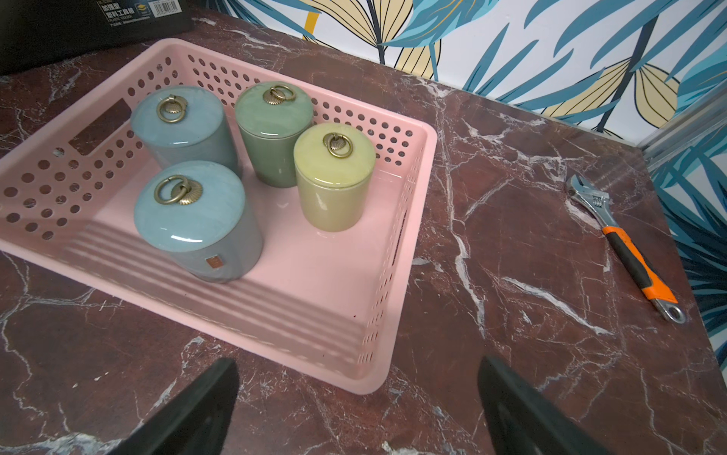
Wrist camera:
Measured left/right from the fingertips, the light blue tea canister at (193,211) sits thirteen centimetres to the left.
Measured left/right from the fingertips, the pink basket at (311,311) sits five centimetres to the left.
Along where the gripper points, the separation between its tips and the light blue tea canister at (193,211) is eleven centimetres.
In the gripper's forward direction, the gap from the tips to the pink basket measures thirteen centimetres.
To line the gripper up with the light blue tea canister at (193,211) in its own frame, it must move one centimetre up.
